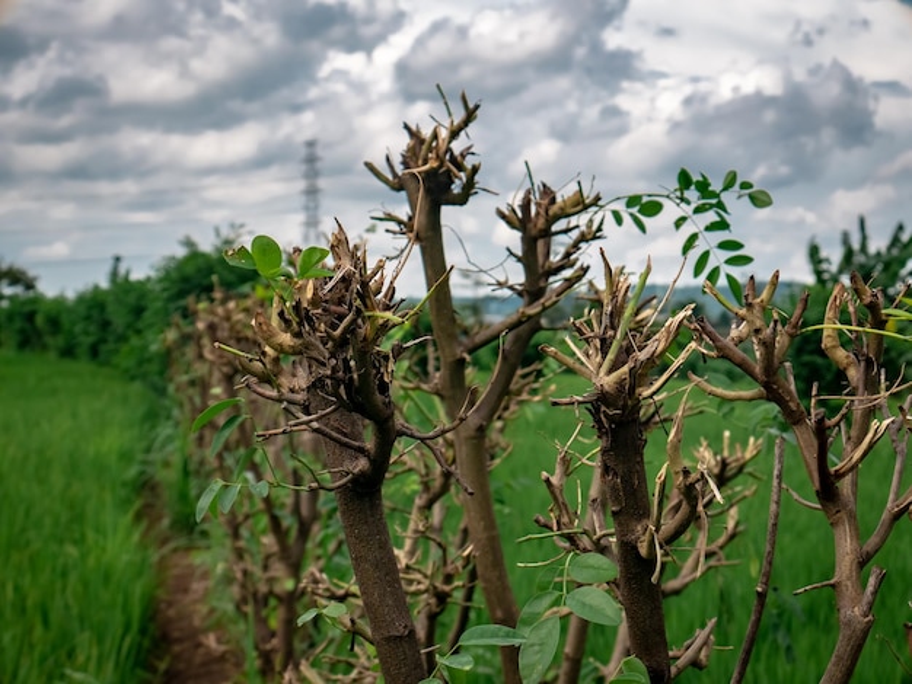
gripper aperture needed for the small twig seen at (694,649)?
1.3 cm

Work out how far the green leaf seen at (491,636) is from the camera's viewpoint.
110.0 cm

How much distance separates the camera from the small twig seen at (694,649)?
115.6 cm

